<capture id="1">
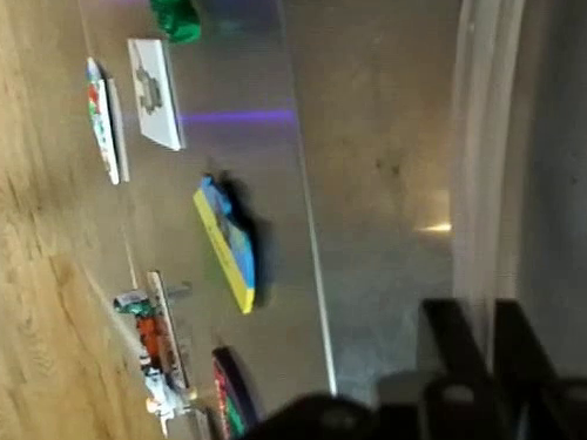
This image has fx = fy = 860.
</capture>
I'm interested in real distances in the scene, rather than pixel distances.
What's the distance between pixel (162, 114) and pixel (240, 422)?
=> 6.4in
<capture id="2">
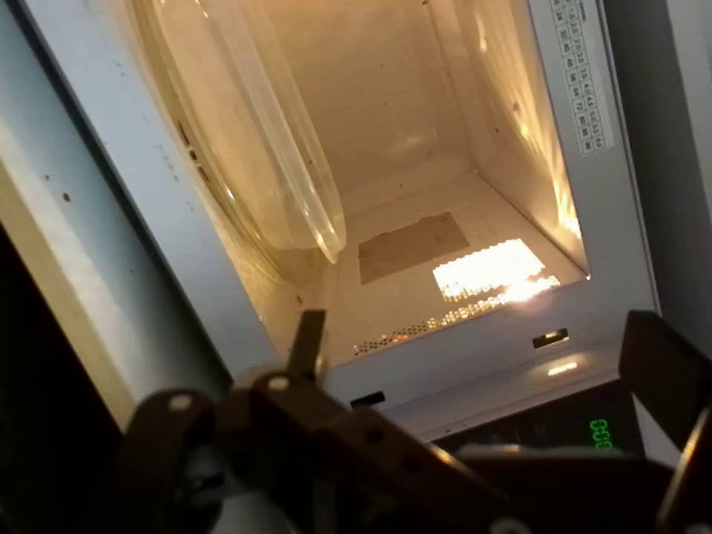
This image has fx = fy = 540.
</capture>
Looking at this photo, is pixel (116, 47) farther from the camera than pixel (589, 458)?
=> Yep
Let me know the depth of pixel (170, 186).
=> 12.9in
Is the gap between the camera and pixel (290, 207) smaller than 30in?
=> Yep
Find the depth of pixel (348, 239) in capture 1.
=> 11.7in
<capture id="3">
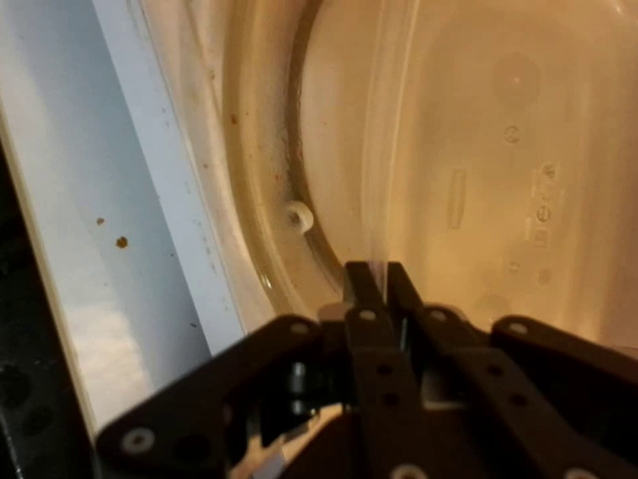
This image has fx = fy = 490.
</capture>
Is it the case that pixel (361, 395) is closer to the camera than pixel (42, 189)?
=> Yep
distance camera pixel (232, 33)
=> 7.5in
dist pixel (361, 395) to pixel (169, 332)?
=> 7.6in
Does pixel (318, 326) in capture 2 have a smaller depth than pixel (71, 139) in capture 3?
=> Yep
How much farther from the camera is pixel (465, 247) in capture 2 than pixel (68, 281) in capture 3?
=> 9.6in
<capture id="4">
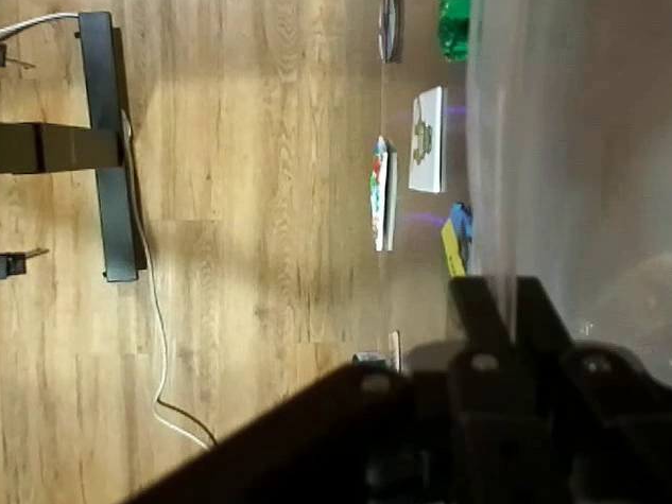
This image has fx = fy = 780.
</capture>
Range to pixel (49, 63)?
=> 69.8in
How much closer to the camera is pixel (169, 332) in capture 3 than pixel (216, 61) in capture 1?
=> 3.2in
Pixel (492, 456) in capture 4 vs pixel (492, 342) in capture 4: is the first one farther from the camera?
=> Nope
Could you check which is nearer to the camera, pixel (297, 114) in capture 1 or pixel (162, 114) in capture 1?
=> Pixel (297, 114) in capture 1
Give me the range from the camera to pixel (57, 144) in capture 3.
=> 8.5in
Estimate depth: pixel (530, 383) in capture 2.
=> 14.3in
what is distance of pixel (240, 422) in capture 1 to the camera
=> 16.4in
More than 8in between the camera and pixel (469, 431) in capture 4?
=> Nope
